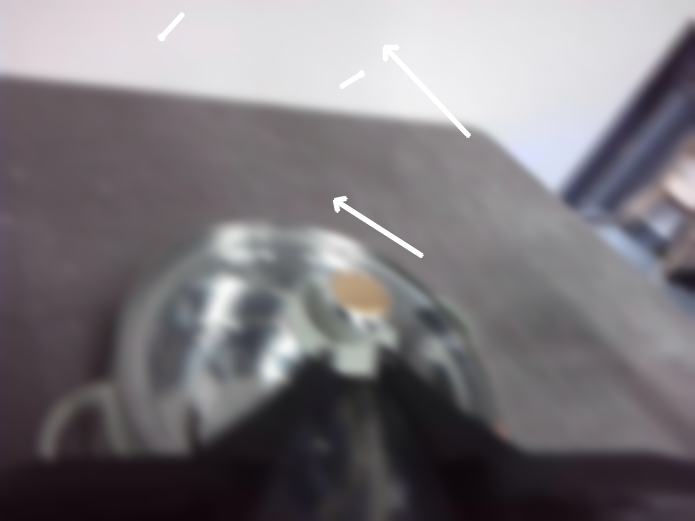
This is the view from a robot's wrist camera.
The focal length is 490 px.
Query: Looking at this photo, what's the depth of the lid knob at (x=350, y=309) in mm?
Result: 273 mm
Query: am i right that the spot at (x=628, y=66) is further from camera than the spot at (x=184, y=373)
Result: yes
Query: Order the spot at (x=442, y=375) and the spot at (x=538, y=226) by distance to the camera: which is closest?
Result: the spot at (x=442, y=375)
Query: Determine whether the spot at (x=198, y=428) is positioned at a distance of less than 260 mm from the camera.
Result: no
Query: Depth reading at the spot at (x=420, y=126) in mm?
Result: 1020 mm
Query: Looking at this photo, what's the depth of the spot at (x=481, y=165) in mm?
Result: 994 mm
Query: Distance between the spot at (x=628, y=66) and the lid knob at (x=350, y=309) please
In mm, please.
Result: 1269 mm
